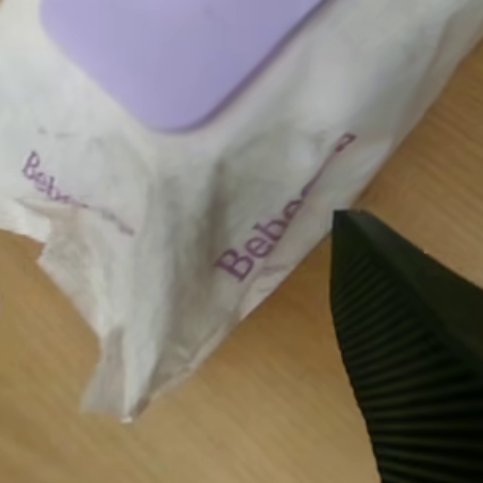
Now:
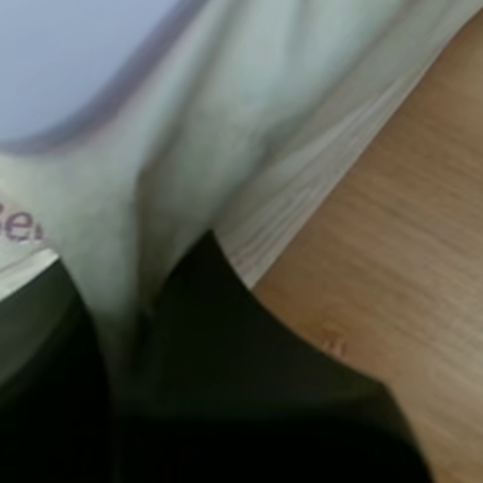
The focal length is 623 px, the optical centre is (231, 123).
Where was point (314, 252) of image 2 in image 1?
hidden
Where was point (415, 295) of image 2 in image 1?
[433, 168]
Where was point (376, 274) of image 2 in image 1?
[407, 150]
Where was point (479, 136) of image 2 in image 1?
out of view
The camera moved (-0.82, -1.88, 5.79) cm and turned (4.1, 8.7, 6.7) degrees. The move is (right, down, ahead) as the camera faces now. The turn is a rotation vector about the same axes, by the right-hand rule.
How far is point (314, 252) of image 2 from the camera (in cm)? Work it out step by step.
In image 1: hidden, so can't triangulate
Depth ~ 15.9 cm
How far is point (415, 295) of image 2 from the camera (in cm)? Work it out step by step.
In image 1: (433, 168)
Lens distortion: small
With the camera's turn undone = (433, 168) rotated by (-4.1, -8.7, -6.7) degrees = (340, 193)
Parallax in y = 193 - 295 = -102 px
Pixels from centre = 193 - 123 = 70 px
Depth = (focal length * move down - pixels from centre * move ahead) / parallax = (623 * (-1.88) - 70 * 5.79) / (-102) = (-1171.24 - 405.3) / (-102) = -1576.54 / (-102) = 15.5 cm
